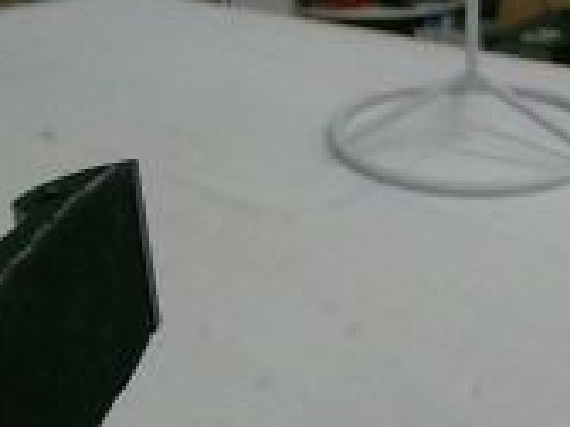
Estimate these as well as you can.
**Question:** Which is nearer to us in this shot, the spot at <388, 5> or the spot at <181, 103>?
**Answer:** The spot at <181, 103>.

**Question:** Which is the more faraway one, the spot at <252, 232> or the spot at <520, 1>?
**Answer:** The spot at <520, 1>.

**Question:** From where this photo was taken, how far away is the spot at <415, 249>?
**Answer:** 25.8 centimetres.

